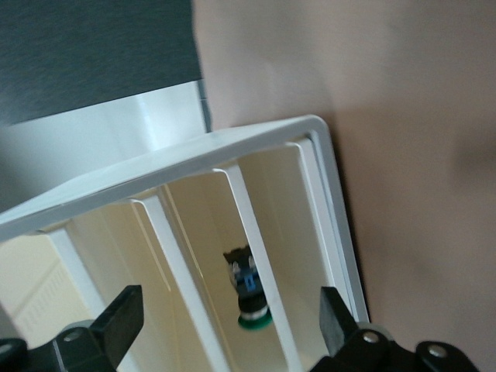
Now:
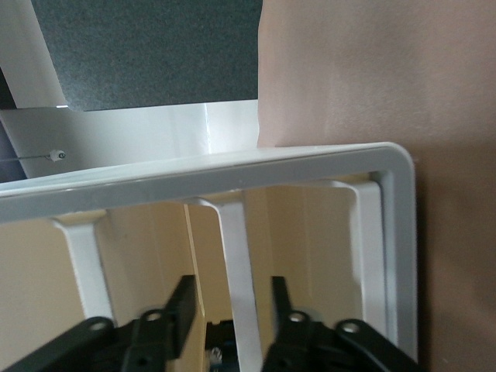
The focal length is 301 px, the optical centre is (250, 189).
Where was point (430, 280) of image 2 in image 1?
[349, 187]
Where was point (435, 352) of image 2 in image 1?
[358, 226]
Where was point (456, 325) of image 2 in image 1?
[363, 206]
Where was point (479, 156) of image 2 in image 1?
[355, 114]
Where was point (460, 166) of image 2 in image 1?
[348, 120]
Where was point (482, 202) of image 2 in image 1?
[360, 137]
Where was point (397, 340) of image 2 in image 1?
[338, 225]
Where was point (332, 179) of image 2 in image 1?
[284, 141]
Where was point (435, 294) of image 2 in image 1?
[352, 194]
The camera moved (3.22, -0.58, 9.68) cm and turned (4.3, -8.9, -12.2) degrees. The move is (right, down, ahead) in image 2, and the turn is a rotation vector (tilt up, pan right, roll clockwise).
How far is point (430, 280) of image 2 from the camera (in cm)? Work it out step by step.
Same point in image 1: (349, 187)
Lens distortion: small
With the camera's turn undone = (349, 187) rotated by (-4.3, 8.9, 12.2) degrees = (400, 238)
Parallax in y = 238 − 280 = -42 px
Pixels from centre = 238 − 189 = 49 px
Depth = (focal length × move down − pixels from centre × move ahead) / parallax = (301 × (-0.58) − 49 × 9.68) / (-42) = (-174.58 − 474.32) / (-42) = -648.9 / (-42) = 15.4 cm
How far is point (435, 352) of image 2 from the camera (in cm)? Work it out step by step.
Same point in image 1: (358, 226)
Lens distortion: small
With the camera's turn undone = (358, 226) rotated by (-4.3, 8.9, 12.2) degrees = (402, 282)
Parallax in y = 282 − 352 = -70 px
Pixels from centre = 282 − 189 = 93 px
Depth = (focal length × move down − pixels from centre × move ahead) / parallax = (301 × (-0.58) − 93 × 9.68) / (-70) = (-174.58 − 900.24) / (-70) = -1074.82 / (-70) = 15.4 cm
